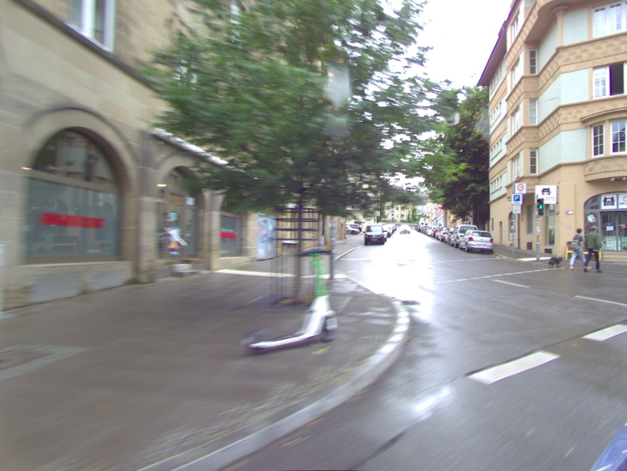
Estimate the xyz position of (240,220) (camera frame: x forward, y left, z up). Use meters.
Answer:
(16.28, 3.03, 0.61)

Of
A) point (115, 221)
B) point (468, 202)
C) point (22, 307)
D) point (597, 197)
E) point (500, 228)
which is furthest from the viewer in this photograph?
point (468, 202)

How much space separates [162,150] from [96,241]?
9.92ft

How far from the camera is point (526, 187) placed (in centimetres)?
2172

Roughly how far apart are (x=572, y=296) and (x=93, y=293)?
35.1 ft

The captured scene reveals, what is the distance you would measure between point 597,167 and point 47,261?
23591 mm

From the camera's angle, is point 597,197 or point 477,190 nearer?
point 597,197

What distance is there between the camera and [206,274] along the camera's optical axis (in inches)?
459

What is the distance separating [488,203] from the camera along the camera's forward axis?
1543 inches

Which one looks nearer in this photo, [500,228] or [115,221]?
[115,221]

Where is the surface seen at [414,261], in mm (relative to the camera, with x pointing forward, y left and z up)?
(17868, -4697, -1145)

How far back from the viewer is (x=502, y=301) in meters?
8.49

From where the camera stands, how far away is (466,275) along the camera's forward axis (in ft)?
43.0

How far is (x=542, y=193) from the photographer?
21.4m

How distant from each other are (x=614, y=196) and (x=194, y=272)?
21197 millimetres

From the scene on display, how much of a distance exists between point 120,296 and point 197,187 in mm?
3127

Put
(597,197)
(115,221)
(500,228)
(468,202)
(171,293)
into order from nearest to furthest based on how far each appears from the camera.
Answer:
(171,293)
(115,221)
(597,197)
(500,228)
(468,202)

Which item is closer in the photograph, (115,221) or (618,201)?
(115,221)

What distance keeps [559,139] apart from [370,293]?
1912 cm

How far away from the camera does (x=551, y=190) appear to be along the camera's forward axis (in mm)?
21283

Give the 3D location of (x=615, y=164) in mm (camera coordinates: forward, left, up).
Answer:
(19029, -15181, 3425)

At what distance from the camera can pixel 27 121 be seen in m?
6.72

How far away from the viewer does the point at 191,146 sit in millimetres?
6997
